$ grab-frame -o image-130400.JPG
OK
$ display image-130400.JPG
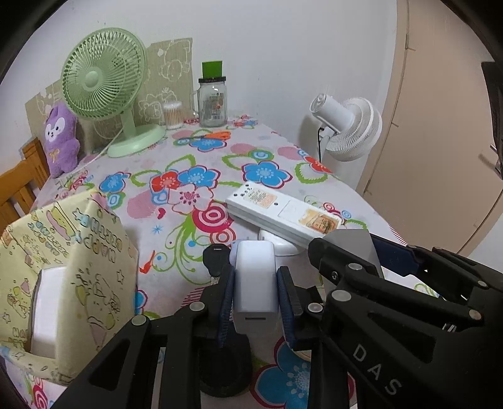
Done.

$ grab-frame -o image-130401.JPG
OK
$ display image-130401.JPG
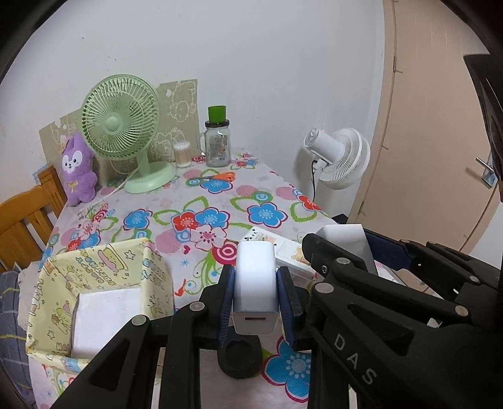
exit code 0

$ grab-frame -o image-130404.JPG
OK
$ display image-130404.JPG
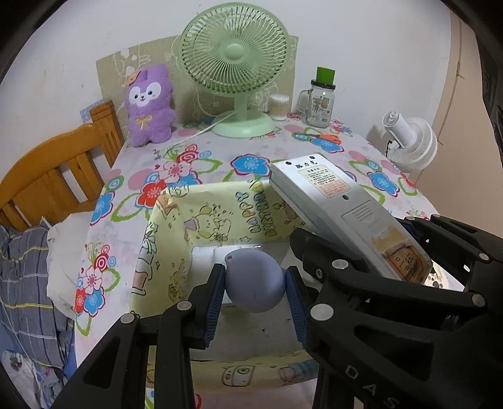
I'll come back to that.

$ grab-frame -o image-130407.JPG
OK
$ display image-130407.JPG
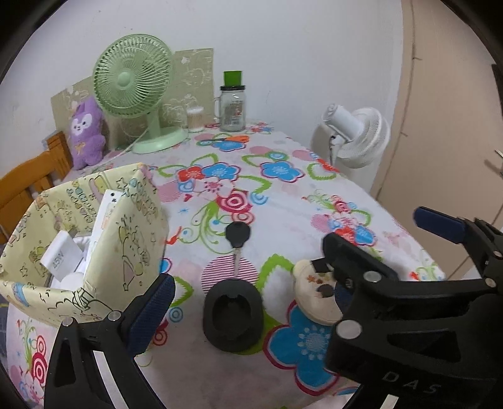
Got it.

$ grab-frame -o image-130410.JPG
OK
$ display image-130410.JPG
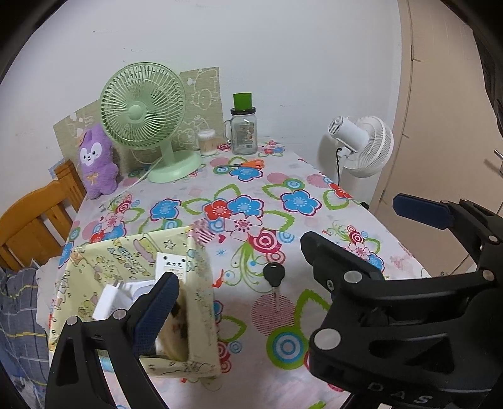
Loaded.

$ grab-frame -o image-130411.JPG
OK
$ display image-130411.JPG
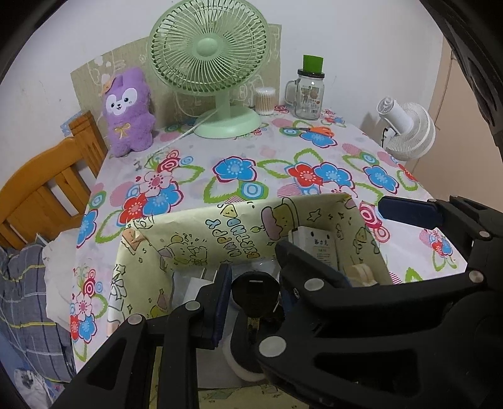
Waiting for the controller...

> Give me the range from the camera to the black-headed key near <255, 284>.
4.5 in.
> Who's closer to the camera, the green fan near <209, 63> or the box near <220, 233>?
The box.
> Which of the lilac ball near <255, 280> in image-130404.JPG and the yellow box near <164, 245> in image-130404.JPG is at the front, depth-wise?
The lilac ball.
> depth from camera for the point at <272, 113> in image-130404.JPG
20.2 in.
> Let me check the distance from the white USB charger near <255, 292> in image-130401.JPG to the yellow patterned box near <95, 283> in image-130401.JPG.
10.7 in.
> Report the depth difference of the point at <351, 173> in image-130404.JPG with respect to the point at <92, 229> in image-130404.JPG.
4.3 in.
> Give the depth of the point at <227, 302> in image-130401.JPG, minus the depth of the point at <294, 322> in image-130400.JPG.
0.9 in.
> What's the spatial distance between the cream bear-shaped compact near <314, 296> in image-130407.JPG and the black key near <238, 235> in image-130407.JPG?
4.4 in.
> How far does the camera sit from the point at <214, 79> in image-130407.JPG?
20.0 in.
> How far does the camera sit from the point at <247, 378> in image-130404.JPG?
2.9 in.
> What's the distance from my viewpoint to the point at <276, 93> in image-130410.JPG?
23.6 in.
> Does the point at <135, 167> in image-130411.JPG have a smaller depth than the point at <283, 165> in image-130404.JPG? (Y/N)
N.
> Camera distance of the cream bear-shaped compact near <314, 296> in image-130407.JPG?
6.5 in.
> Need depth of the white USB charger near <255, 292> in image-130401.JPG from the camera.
4.3 in.
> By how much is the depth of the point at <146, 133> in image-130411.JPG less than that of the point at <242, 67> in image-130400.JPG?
4.3 in.
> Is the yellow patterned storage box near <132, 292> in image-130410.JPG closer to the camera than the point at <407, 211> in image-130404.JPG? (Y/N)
Y.
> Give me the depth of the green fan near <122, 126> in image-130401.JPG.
12.2 in.
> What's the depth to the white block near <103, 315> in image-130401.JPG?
7.8 in.
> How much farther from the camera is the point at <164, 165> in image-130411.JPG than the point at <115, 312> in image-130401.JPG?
5.6 in.
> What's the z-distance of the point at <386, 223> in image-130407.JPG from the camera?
9.9 in.
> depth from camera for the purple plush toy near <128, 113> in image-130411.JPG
12.8 in.
